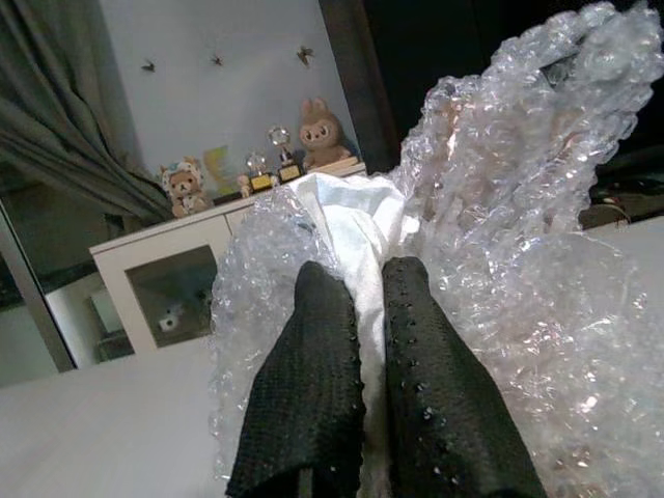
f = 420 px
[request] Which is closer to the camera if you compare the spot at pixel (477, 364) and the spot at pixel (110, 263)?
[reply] The spot at pixel (477, 364)
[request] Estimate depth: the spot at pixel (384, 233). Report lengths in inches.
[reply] 4.2 in
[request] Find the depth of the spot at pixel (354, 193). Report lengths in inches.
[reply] 4.5 in
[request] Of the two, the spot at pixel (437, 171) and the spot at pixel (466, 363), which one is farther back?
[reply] The spot at pixel (437, 171)
